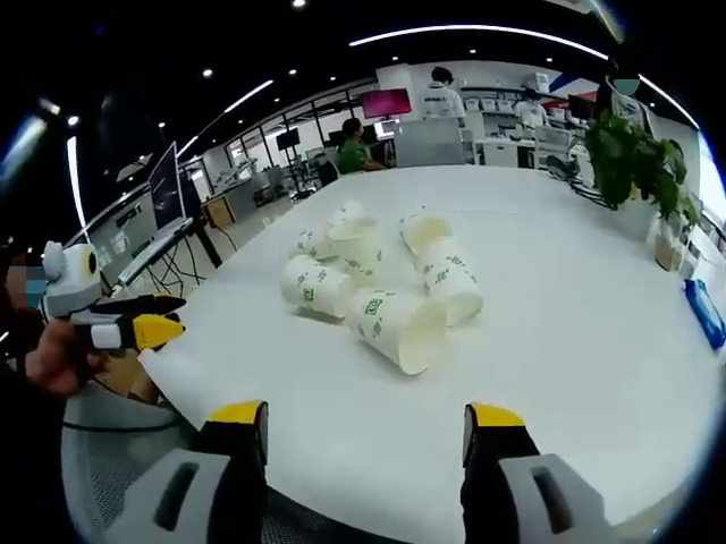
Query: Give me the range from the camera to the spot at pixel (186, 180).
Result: Approximately 412.4 cm.
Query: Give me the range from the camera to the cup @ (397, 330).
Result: Approximately 20.1 cm.
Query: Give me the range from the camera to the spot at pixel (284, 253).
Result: Approximately 51.9 cm.
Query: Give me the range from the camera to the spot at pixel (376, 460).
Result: Approximately 15.6 cm.
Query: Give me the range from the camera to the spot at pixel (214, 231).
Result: Approximately 400.8 cm.
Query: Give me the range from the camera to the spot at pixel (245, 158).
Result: Approximately 443.3 cm.
